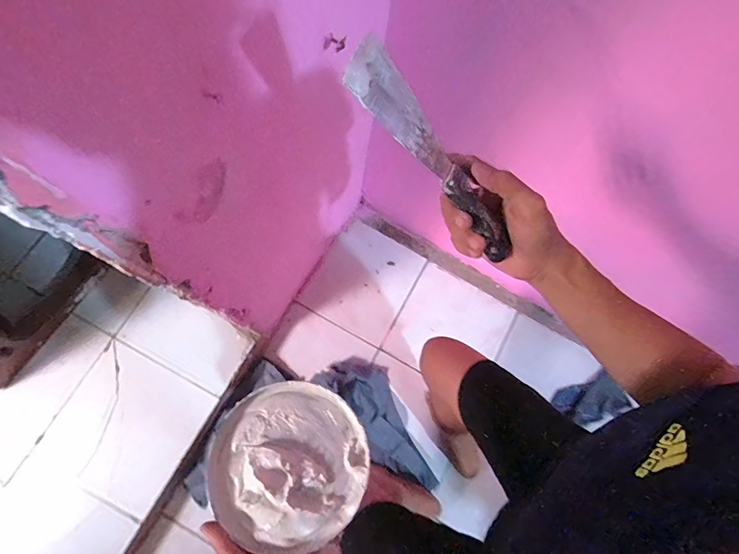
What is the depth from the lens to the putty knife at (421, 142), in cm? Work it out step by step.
Edge pixels: (354, 51), (502, 260)
Actual size parallel to the image plane ≈ 18.7 cm
Size in the image = √((502 - 354)² + (260 - 51)²) = 256 px
Focal length ≈ 400 px
Depth = focal length × actual size / size in the image = 400 × 18.7 / 256 = 29.2 cm
